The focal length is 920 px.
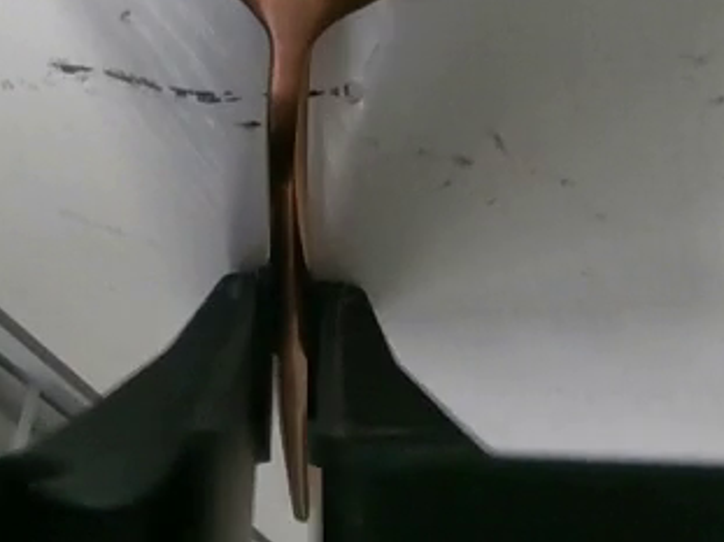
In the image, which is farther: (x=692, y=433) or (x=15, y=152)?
(x=692, y=433)

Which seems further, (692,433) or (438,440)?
(692,433)

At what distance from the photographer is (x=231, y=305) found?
0.127 meters

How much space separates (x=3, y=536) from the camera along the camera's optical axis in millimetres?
38

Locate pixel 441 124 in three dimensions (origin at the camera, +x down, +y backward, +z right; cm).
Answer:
(-1.8, -11.4, 1.0)

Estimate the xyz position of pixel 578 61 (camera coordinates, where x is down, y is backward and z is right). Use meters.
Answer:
(-0.024, -0.102, 0.024)

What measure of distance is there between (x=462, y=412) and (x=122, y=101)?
90mm

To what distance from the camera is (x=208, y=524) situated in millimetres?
72

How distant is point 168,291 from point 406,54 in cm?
7.1

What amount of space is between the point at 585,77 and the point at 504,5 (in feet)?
0.045

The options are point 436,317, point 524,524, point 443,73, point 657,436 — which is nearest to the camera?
point 524,524

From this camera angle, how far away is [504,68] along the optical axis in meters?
0.105

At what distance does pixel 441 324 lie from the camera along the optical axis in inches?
5.97

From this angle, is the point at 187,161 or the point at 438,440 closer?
the point at 438,440

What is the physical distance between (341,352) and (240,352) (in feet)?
0.039

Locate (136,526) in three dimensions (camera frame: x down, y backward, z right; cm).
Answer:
(1.3, -4.7, -1.1)

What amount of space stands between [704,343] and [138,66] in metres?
0.094

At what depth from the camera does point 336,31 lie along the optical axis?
0.104 meters

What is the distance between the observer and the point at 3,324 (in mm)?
185

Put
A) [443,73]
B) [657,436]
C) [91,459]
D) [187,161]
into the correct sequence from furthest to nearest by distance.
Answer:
1. [657,436]
2. [187,161]
3. [443,73]
4. [91,459]

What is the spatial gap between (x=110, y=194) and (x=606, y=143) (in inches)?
2.86

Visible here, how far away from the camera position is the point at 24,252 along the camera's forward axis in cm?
15.5

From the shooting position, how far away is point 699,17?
95 millimetres
